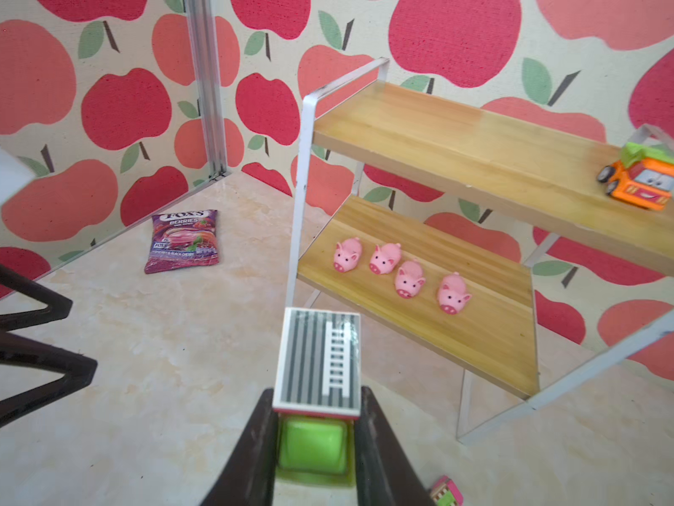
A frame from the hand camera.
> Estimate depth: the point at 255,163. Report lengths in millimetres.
Around 739 millimetres.
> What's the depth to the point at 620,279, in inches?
Depth: 20.2 inches.
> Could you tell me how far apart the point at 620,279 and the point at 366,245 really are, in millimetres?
About 443 millimetres, straight-line.
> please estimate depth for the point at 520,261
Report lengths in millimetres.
The camera is 571 millimetres from the point at 520,261.
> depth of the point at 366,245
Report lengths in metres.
It's about 0.412 metres away.
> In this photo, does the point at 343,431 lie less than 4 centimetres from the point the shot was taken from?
no
